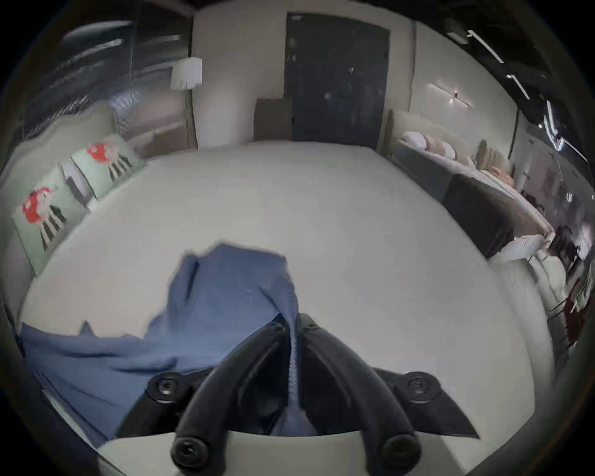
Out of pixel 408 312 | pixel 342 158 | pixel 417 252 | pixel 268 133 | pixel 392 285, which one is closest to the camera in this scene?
pixel 408 312

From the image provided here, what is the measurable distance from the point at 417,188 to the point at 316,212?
460 millimetres

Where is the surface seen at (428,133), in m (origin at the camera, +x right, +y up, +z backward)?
(1.979, 1.595, -1.863)

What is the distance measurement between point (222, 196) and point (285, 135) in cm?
136.0

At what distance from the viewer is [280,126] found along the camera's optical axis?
1443 millimetres

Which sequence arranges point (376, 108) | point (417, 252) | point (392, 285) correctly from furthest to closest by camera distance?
point (376, 108) → point (417, 252) → point (392, 285)

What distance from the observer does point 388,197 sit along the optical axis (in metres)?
0.453

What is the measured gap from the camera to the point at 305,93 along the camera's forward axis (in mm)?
1886

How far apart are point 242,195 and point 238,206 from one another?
5.7cm

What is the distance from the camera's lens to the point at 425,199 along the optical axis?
479 mm

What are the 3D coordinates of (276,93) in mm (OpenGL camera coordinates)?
(-289, 1973, -1845)

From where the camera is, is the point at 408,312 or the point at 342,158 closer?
the point at 408,312

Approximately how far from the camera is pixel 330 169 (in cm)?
59.5

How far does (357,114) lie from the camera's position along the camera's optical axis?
2.058 meters

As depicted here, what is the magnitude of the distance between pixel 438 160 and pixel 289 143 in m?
1.541

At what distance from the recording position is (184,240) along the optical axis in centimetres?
29.7

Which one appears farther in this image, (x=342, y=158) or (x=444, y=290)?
(x=342, y=158)

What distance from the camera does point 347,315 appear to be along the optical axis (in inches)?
8.03

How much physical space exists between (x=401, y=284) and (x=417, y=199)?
1.219 feet

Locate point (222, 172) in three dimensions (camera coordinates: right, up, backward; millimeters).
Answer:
(-266, 237, -565)

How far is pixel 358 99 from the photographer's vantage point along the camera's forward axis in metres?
1.900

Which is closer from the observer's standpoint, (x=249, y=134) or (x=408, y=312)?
(x=408, y=312)

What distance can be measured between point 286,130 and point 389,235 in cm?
154.7
